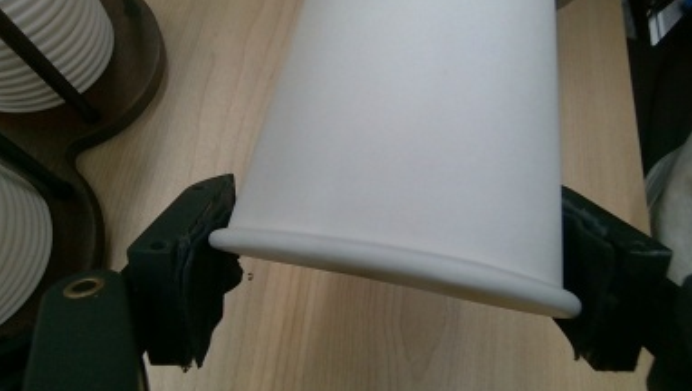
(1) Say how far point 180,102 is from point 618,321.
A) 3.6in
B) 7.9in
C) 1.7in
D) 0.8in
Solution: B
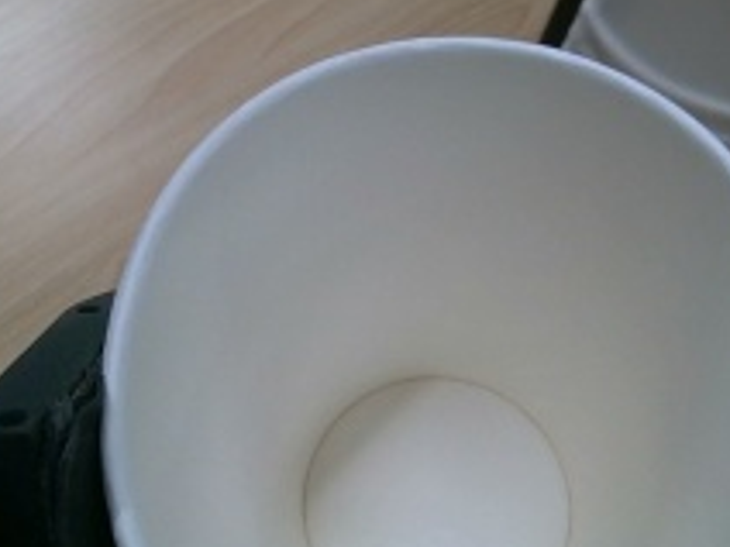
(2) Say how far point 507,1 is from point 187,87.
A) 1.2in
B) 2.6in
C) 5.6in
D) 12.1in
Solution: C
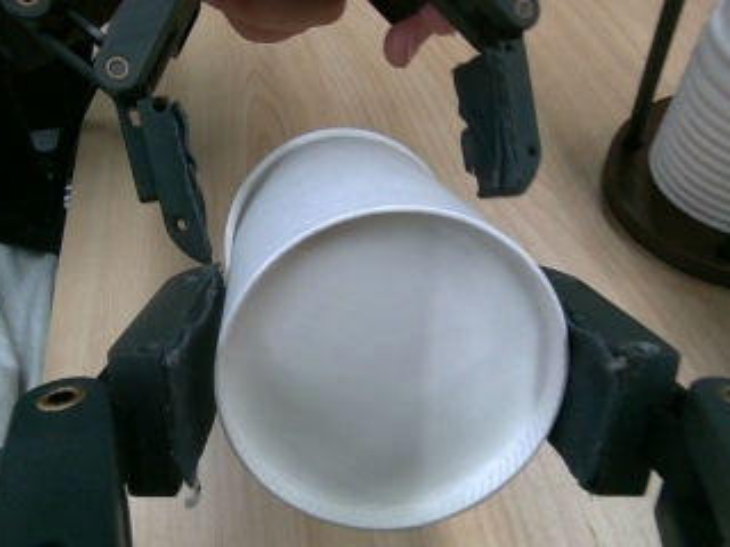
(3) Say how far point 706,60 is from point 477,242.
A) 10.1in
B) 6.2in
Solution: B
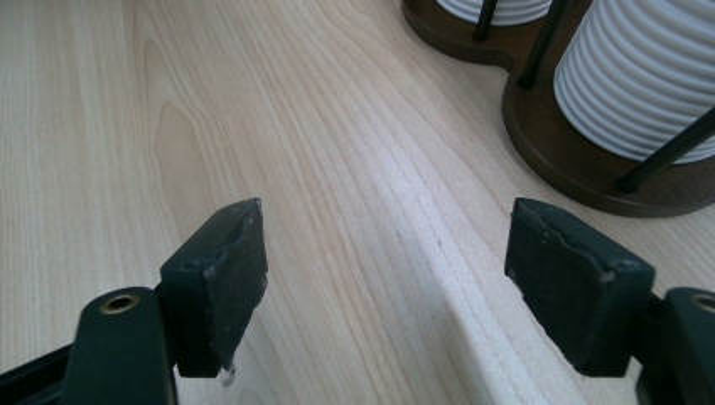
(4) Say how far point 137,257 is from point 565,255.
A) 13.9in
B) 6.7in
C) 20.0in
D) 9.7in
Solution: B
